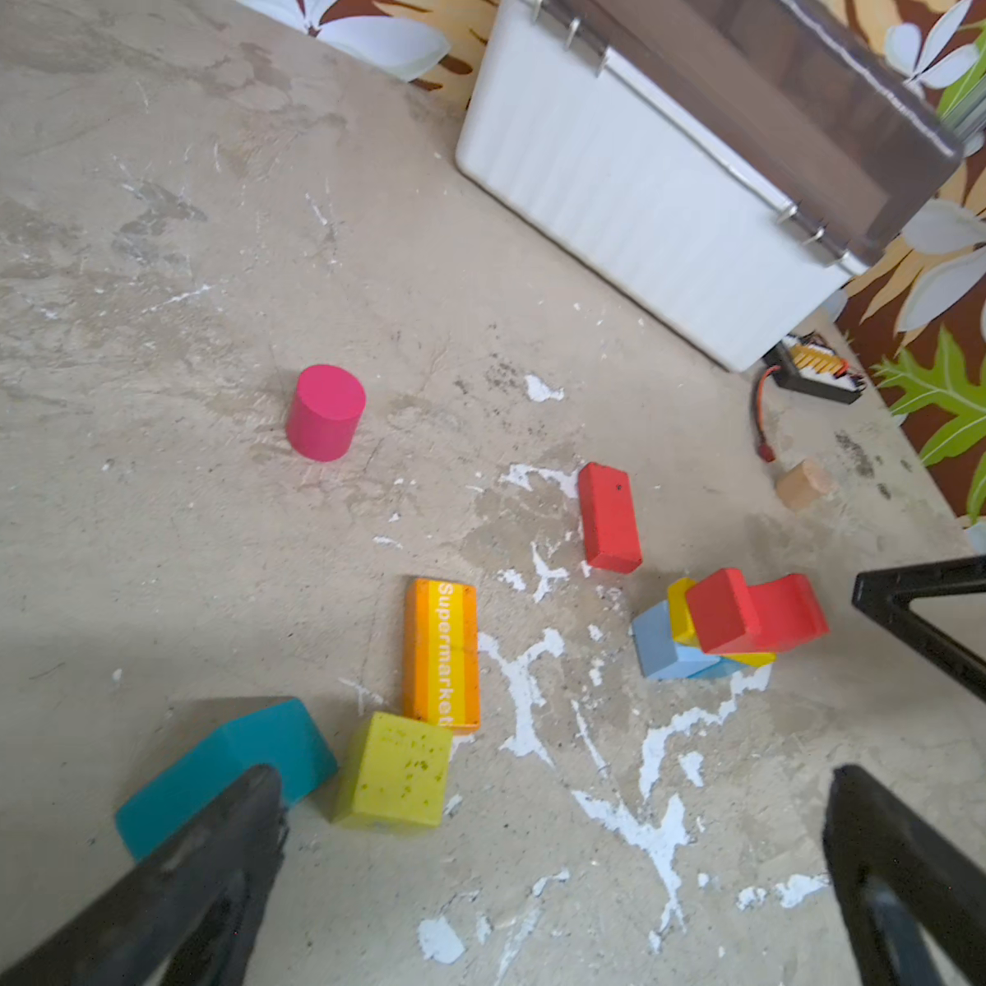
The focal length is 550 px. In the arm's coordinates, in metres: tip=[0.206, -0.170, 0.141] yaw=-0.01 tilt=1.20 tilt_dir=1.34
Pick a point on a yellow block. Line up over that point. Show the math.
Yellow block: at (396, 761)
Spot straight below the gripper: (346, 884)
Error right in the picture ~ 0.003 m
Error up in the picture ~ 0.029 m
Picture right, in the arm's axes = (cos(yaw), sin(yaw)) = (cos(-0.01), sin(-0.01)) = (1.000, -0.010)
Picture up, in the arm's axes = (-sin(yaw), cos(yaw)) = (0.010, 1.000)
Move = error right * picture right + error up * picture up = 0.003 * (1.000, -0.010) + 0.029 * (0.010, 1.000) = (0.003, 0.029) m
New position = tip + move = (0.206, -0.170) + (0.003, 0.029) = (0.209, -0.141) m
Distance to move = sqrt(0.003**2 + 0.029**2) = 0.029 m
Lined up before moving (within 0.02 m)? 0.029 >= 0.02, so no
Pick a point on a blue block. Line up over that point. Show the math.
Blue block: at (275, 737)
Spot straight below the gripper: (346, 884)
Error right in the picture ~ -0.035 m
Error up in the picture ~ 0.035 m
Picture right, in the arm's axes = (cos(yaw), sin(yaw)) = (cos(-0.01), sin(-0.01)) = (1.000, -0.010)
Picture up, in the arm's axes = (-sin(yaw), cos(yaw)) = (0.010, 1.000)
Move = error right * picture right + error up * picture up = -0.035 * (1.000, -0.010) + 0.035 * (0.010, 1.000) = (-0.035, 0.035) m
New position = tip + move = (0.206, -0.170) + (-0.035, 0.035) = (0.171, -0.135) m
Distance to move = sqrt((-0.035)**2 + 0.035**2) = 0.049 m
Lined up before moving (within 0.02 m)? 0.049 >= 0.02, so no
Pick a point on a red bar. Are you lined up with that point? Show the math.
Red bar: at (604, 483)
Spot straight below the gripper: (346, 884)
Error right in the picture ~ 0.105 m
Error up in the picture ~ 0.188 m
Picture right, in the arm's axes = (cos(yaw), sin(yaw)) = (cos(-0.01), sin(-0.01)) = (1.000, -0.010)
Picture up, in the arm's axes = (-sin(yaw), cos(yaw)) = (0.010, 1.000)
Move = error right * picture right + error up * picture up = 0.105 * (1.000, -0.010) + 0.188 * (0.010, 1.000) = (0.107, 0.187) m
New position = tip + move = (0.206, -0.170) + (0.107, 0.187) = (0.313, 0.017) m
Distance to move = sqrt(0.107**2 + 0.187**2) = 0.215 m
Lined up (within 0.02 m)? 0.215 >= 0.02, so no
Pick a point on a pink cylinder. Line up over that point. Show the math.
Pink cylinder: at (330, 398)
Spot straight below the gripper: (346, 884)
Error right in the picture ~ -0.052 m
Error up in the picture ~ 0.161 m
Picture right, in the arm's axes = (cos(yaw), sin(yaw)) = (cos(-0.01), sin(-0.01)) = (1.000, -0.010)
Picture up, in the arm's axes = (-sin(yaw), cos(yaw)) = (0.010, 1.000)
Move = error right * picture right + error up * picture up = -0.052 * (1.000, -0.010) + 0.161 * (0.010, 1.000) = (-0.050, 0.162) m
New position = tip + move = (0.206, -0.170) + (-0.050, 0.162) = (0.156, -0.008) m
Distance to move = sqrt((-0.050)**2 + 0.162**2) = 0.170 m
Lined up before moving (within 0.02 m)? 0.170 >= 0.02, so no
